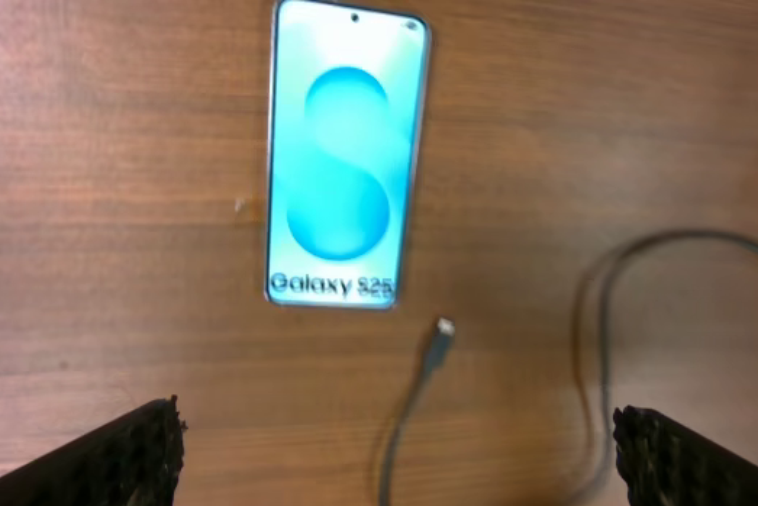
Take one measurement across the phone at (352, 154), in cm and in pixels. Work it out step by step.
Physical span ≈ 7.2 cm
Edges: (270, 150), (416, 158)
Apparent span = √((416 − 270)² + (158 − 150)²) = 146 px
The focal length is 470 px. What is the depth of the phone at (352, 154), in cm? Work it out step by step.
Distance from the camera = focal length × physical span / apparent span = 470 × 7.2 / 146 = 23.2 cm
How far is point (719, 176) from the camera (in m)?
0.291
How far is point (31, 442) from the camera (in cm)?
25.1
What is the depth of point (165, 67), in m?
0.211
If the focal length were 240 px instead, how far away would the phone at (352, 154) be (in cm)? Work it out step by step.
Distance from the camera = focal length × physical span / apparent span = 240 × 7.2 / 146 = 11.8 cm
